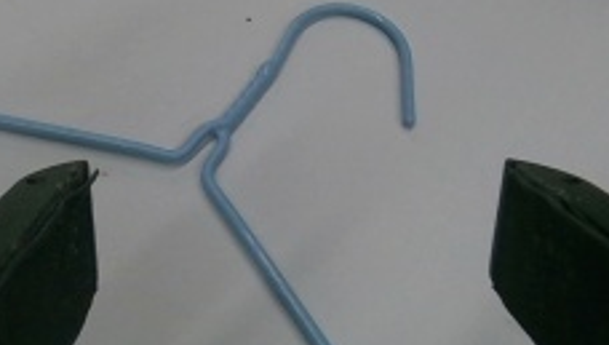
Prompt: Estimate the true distance between point (271, 330) and point (546, 102). [centimeters] Reply in plain English.
Response: In the real scene, point (271, 330) and point (546, 102) are separated by 13.9 cm, point to point.

Prompt: Distance from camera: which is greater, point (591, 330) or point (92, 332)? Reply in plain English.
Response: Between point (92, 332) and point (591, 330), the one that lies farther from the camera is point (92, 332).

Prompt: I wonder if point (49, 274) is further away from the camera than point (271, 330).
Response: no

Prompt: Tell me the distance from the viewpoint to point (399, 207). [centimeters] Reply in plain English.
Response: From where the picture was taken, point (399, 207) is about 20.1 cm away.

Prompt: What is the true 3D distance from point (92, 332) to point (591, 330)? [centimeters] Reply in plain English.
Response: distance from point (92, 332) to point (591, 330) is roughly 13.1 cm

Prompt: How much distance separates the camera from point (546, 102)? [centimeters] Reply in plain English.
Response: Point (546, 102) lies at roughly 23.3 cm from the camera.

Prompt: quick q: point (594, 161) under 43 cm from the cam?
Response: yes

Prompt: What is the Euclidean distance between point (49, 274) and point (399, 207)? [centimeters] Reply in plain English.
Response: The segment joining point (49, 274) and point (399, 207) has a length of 14.1 cm.

